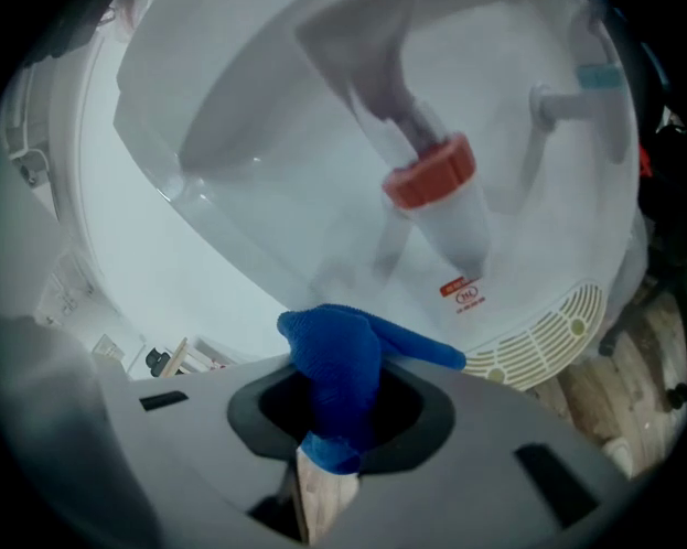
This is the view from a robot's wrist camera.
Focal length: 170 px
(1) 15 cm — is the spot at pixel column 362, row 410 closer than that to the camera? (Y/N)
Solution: Y
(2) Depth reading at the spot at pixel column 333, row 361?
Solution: I'd say 7.1 cm.
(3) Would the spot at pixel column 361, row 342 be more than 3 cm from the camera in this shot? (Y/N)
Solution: Y
